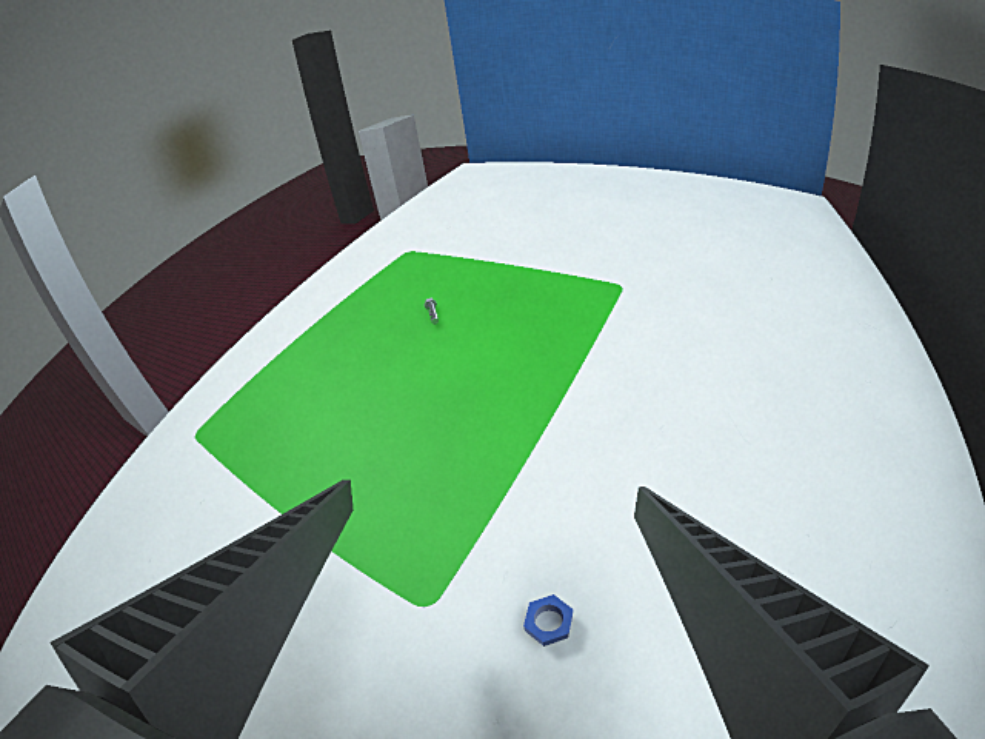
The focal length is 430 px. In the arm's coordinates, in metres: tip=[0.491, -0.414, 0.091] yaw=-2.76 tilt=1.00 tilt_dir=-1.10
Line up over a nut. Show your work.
Nut: pixel (542, 607)
Going straight down, the gripper lands at: (510, 571)
Error right in the picture ≈ 0.015 m
Error up in the picture ≈ -0.021 m
Picture right, in the arm's axes = (cos(yaw), sin(yaw)) = (cos(-2.76), sin(-2.76)) = (-0.928, -0.372)
Picture up, in the arm's axes = (-sin(yaw), cos(yaw)) = (0.372, -0.928)
Move = error right × picture right + error up × picture up = 0.015 × (-0.928, -0.372) + (-0.021) × (0.372, -0.928) = (-0.022, 0.014) m
New position = tip + move = (0.491, -0.414) + (-0.022, 0.014) = (0.469, -0.400) m
Length of the move = √((-0.022)² + 0.014²) = 0.026 m
Lined up already (within 0.02 m)? 0.026 ≥ 0.02, so no
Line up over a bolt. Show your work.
Bolt: pixel (431, 310)
Going straight down, the gripper lands at: (510, 571)
Error right in the picture ≈ -0.062 m
Error up in the picture ≈ 0.213 m
Picture right, in the arm's axes = (cos(yaw), sin(yaw)) = (cos(-2.76), sin(-2.76)) = (-0.928, -0.372)
Picture up, in the arm's axes = (-sin(yaw), cos(yaw)) = (0.372, -0.928)
Move = error right × picture right + error up × picture up = -0.062 × (-0.928, -0.372) + 0.213 × (0.372, -0.928) = (0.137, -0.175) m
New position = tip + move = (0.491, -0.414) + (0.137, -0.175) = (0.628, -0.589) m
Length of the move = √(0.137² + (-0.175)²) = 0.222 m
Lined up already (within 0.02 m)? 0.222 ≥ 0.02, so no
